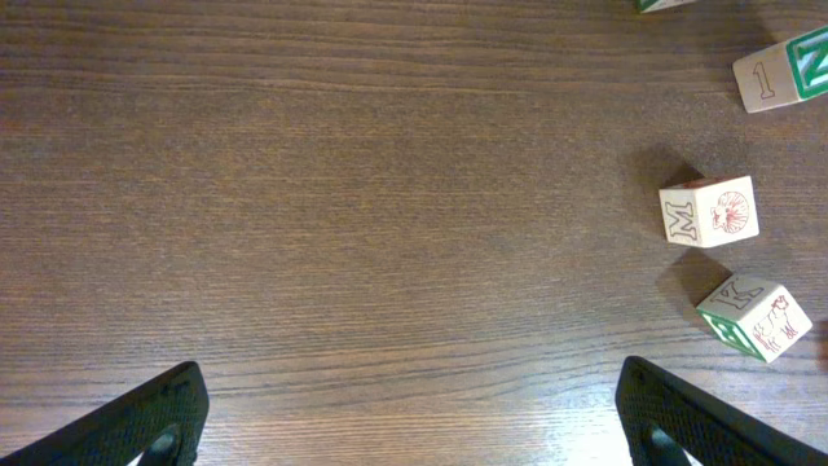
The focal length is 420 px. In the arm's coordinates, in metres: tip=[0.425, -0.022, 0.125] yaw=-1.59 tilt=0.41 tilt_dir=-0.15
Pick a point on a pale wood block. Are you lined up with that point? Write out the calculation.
Pale wood block: pixel (752, 311)
Where the gripper would land: (399, 282)
Gap right in the image: about 0.178 m
Gap up in the image: about -0.011 m
Image right, in the arm's axes = (cos(yaw), sin(yaw)) = (cos(-1.59), sin(-1.59)) = (-0.019, -1.000)
Image up, in the arm's axes = (-sin(yaw), cos(yaw)) = (1.000, -0.019)
Move = gap right * image right + gap up * image up = 0.178 * (-0.019, -1.000) + (-0.011) * (1.000, -0.019) = (-0.014, -0.178) m
Goal = tip + move = (0.425, -0.022) + (-0.014, -0.178) = (0.411, -0.200) m
Distance to move = sqrt((-0.014)^2 + (-0.178)^2) = 0.179 m
Lined up (within 0.02 m)? 0.179 >= 0.02, so no
